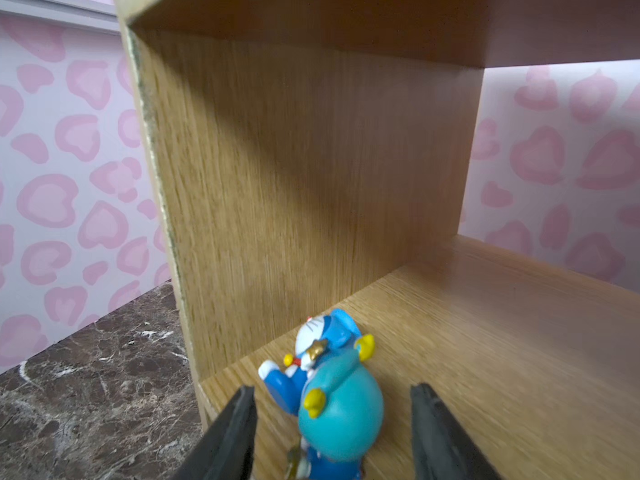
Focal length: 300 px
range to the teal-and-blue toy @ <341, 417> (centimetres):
10
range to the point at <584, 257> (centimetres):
36
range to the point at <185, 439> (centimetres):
31
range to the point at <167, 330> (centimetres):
45
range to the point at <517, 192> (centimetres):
38
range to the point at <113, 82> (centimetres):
47
